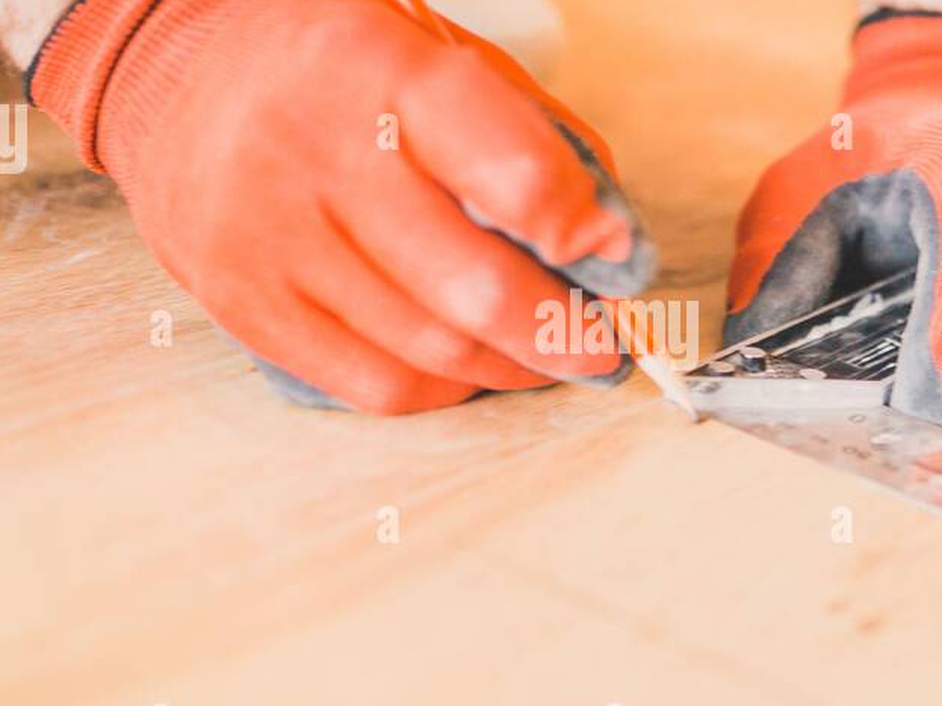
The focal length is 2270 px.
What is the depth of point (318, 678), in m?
0.474
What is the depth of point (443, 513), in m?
0.527
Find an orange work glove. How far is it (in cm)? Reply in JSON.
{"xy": [336, 174], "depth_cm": 52.4}
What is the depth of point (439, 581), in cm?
50.3
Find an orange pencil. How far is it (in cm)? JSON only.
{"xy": [422, 17], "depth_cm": 55.2}
